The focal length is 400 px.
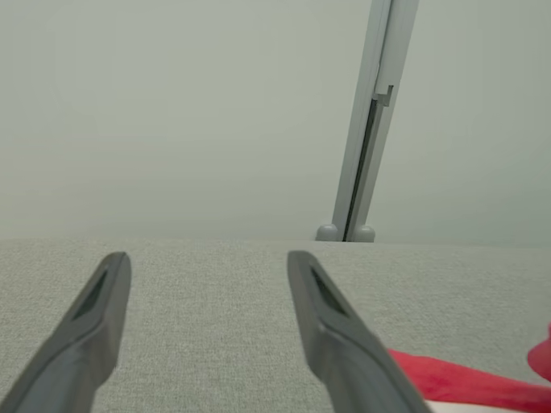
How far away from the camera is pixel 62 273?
0.353m

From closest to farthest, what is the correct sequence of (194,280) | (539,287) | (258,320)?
(258,320), (194,280), (539,287)

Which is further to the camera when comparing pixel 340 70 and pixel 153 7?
pixel 340 70

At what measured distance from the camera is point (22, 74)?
622 millimetres

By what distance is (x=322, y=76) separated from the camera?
2.294 ft

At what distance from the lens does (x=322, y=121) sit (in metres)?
0.731

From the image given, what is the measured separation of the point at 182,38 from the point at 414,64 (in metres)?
0.386

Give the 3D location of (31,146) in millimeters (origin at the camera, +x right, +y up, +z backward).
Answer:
(-442, 112, -669)

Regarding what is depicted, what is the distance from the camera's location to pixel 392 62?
2.312 feet

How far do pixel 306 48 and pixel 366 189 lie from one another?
28.5 cm

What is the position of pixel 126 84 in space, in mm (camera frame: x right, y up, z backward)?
(-251, 207, -656)

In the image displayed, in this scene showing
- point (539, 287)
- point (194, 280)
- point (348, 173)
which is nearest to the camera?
point (194, 280)

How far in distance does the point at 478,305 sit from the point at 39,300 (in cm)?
38.1

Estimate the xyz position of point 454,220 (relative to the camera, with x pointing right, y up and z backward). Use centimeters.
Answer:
(35.4, -3.0, -83.9)

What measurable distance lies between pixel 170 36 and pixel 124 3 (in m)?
0.085

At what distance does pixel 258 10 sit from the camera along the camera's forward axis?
64.5cm

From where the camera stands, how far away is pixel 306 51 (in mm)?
679

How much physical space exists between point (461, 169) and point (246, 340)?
64.7cm

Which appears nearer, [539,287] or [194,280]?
[194,280]

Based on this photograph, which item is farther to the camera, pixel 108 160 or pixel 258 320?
pixel 108 160

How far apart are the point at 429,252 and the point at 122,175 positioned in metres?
0.533

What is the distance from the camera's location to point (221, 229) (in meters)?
0.790

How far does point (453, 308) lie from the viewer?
0.353 metres
